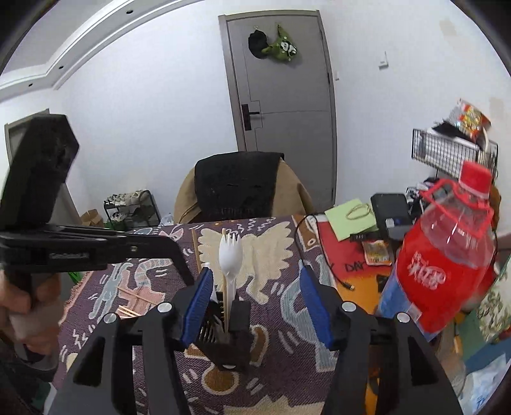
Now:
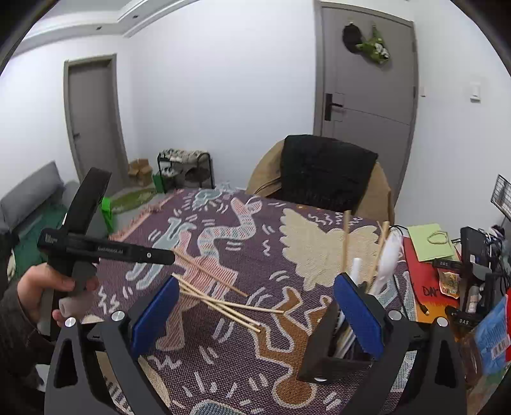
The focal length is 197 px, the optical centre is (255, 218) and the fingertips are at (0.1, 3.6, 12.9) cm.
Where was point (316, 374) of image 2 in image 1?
[223, 362]
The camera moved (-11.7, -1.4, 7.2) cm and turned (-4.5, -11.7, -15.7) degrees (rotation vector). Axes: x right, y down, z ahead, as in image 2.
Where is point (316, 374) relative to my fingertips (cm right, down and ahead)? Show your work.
In image 1: (223, 362)
Lens distortion: too large to triangulate
Estimated depth ≈ 15.5 cm
Right of the camera ≈ 6.7 cm
Down from the camera ≈ 16.9 cm
From the fingertips = (right, down, depth) - fingertips = (6.7, 16.9, 15.5) - (0.1, 3.6, 12.9) = (6.6, 13.3, 2.6) cm
Would the fingertips close on that exact spot? no
